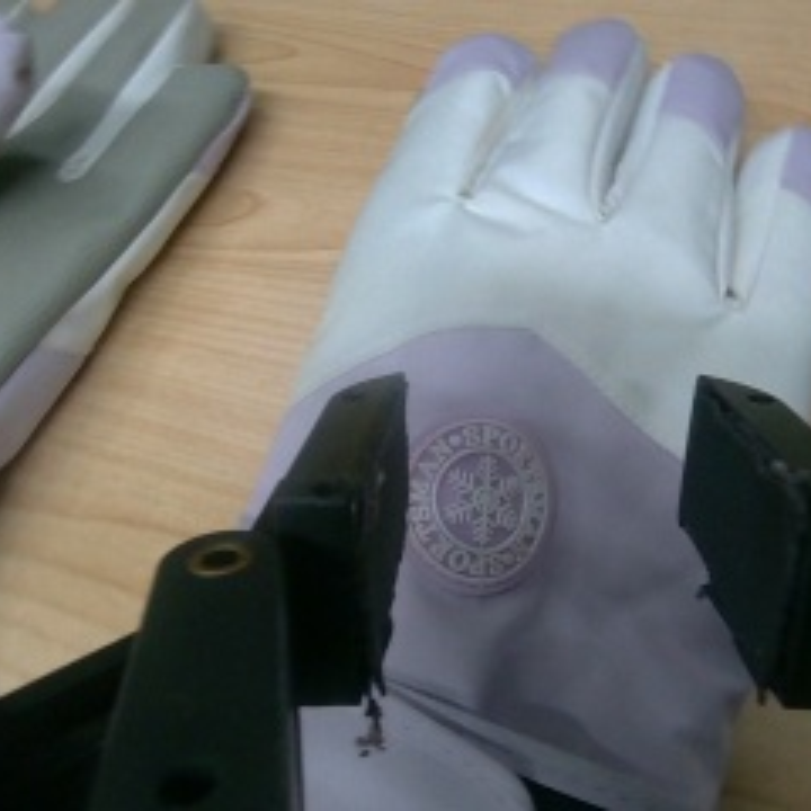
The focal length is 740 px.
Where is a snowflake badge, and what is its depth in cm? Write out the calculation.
Pixel: (478, 511)
Endpoints: (479, 420), (479, 593)
Apparent span = 593 - 420 = 173 px
Real span: about 3.1 cm
Distance = focal length * real span / apparent span = 740 * 3.1 / 173 = 13.3 cm
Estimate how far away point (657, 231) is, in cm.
15.7
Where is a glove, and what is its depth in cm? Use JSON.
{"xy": [572, 272], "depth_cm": 15.5}
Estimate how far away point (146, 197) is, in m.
0.20
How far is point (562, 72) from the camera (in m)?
0.18
